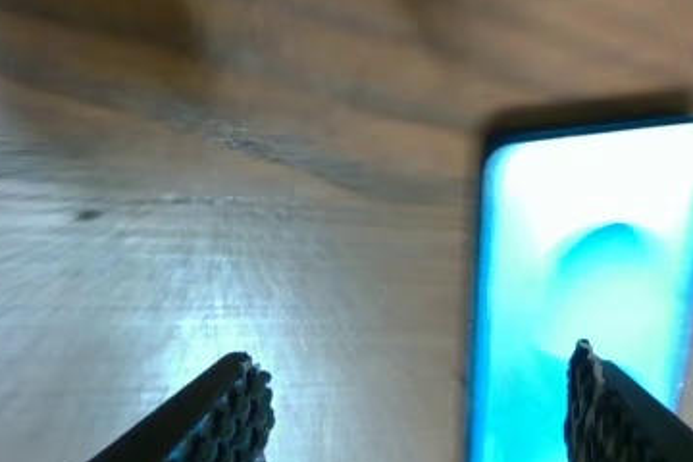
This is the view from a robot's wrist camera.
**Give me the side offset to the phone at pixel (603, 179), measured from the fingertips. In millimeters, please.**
I'd say 49 millimeters to the right.

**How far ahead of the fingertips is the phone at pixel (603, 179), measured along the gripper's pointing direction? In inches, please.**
Looks like 3.1 inches.

